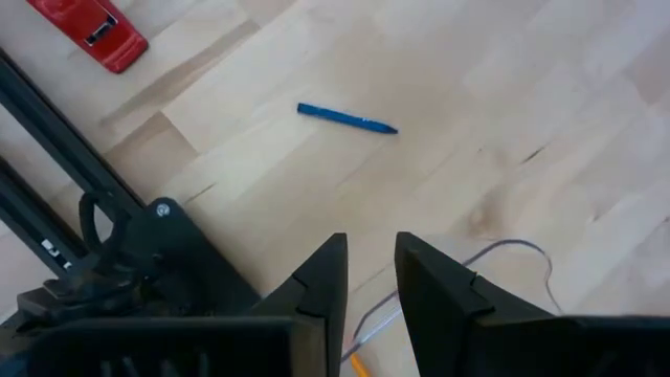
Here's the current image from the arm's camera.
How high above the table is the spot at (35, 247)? 0.017 m
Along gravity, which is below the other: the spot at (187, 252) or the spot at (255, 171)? The spot at (255, 171)
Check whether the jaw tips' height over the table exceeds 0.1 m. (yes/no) Yes
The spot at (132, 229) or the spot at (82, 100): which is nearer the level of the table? The spot at (82, 100)
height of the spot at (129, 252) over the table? 0.026 m
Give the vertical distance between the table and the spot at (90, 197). 0.019 m
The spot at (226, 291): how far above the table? 0.025 m
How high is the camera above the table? 0.293 m
